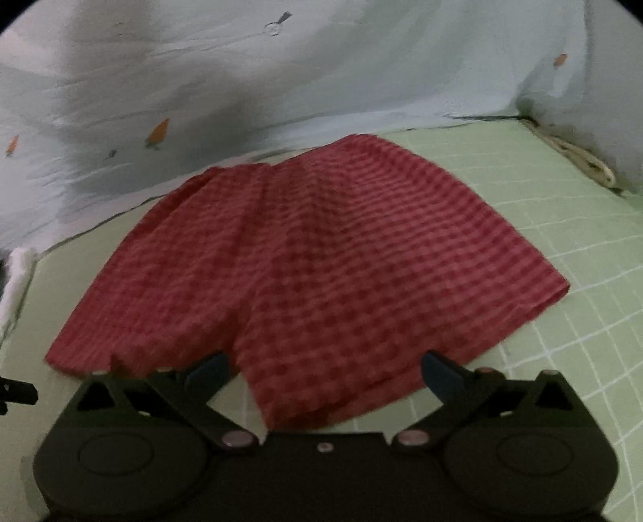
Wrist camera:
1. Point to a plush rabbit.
I'd need a view that shows the plush rabbit, and this one doesn't.
2. Which is closer to where the photo was taken from, pixel (535, 199) or pixel (472, 162)?
Pixel (535, 199).
3. Estimate depth: pixel (526, 74).
41.0 cm.
4. dist the shorts at (322, 249) to pixel (241, 100)?
33.9 cm.
